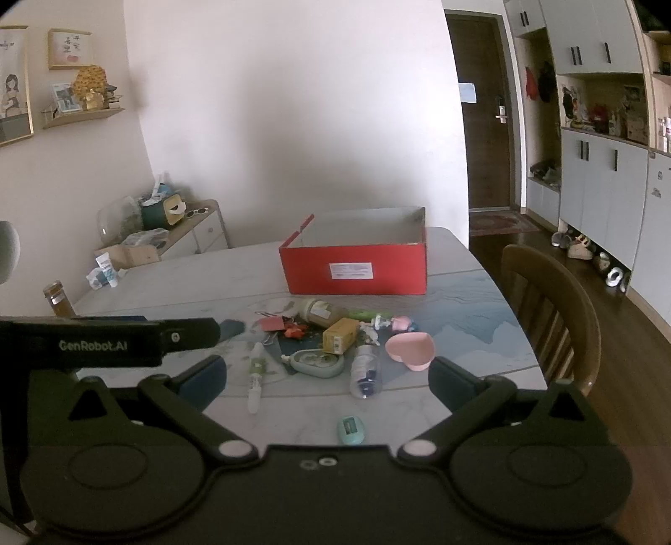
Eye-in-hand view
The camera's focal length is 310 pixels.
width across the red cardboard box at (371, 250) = 26.5 cm
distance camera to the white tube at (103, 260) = 83.6 cm
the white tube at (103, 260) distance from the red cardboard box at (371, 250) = 88.0 cm
